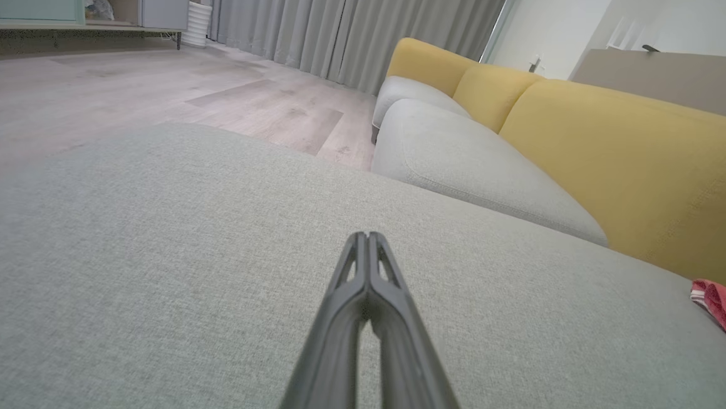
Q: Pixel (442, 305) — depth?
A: About 24.4 cm
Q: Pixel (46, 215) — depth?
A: About 21.6 cm
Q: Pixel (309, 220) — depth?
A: About 29.3 cm
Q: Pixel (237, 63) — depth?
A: About 272.6 cm
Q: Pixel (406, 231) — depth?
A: About 32.2 cm
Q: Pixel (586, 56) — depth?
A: About 158.7 cm
